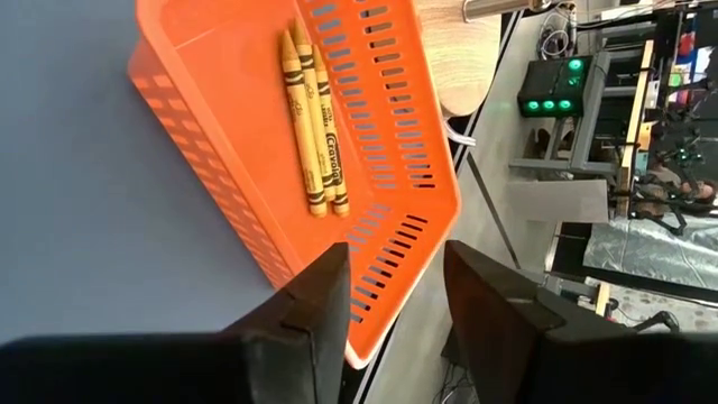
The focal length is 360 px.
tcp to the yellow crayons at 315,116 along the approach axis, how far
9 centimetres
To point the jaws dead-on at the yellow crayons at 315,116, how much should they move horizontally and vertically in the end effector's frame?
3 centimetres to the left, then 3 centimetres up
